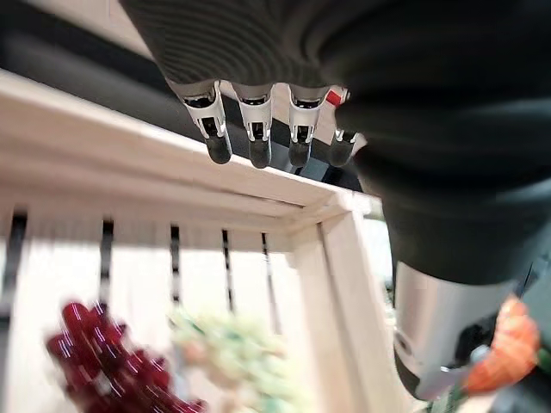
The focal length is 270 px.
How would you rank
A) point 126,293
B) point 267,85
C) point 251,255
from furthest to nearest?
point 251,255 > point 126,293 > point 267,85

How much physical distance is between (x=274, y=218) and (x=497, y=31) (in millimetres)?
420

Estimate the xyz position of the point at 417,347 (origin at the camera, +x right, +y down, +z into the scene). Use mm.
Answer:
(60, 54, 119)

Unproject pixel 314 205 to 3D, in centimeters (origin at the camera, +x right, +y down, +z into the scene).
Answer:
(5.4, -2.9, 43.2)

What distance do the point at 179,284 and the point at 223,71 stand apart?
299 millimetres

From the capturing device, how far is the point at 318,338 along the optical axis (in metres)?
0.426

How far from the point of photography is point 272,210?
43.5 cm

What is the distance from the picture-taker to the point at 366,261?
1.279ft

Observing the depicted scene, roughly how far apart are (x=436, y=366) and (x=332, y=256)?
308 millimetres

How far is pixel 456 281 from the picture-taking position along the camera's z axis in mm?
85

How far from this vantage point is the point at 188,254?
352 millimetres

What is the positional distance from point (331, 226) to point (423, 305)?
0.336m

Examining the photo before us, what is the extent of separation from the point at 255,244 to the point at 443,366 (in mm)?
335

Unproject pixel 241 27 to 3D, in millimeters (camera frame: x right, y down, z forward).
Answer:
(-9, -45, 61)

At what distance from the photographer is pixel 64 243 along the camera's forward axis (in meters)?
0.273

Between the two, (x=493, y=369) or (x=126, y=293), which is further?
(x=493, y=369)

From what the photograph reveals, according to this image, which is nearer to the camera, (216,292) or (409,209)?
(409,209)

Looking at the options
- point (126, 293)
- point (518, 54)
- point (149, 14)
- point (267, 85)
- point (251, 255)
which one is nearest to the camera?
point (518, 54)

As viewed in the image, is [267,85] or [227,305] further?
[227,305]

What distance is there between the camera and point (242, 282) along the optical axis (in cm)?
39.3

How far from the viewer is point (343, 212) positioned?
0.420 metres

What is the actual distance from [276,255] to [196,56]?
0.395m

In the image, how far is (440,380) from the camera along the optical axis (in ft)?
0.418
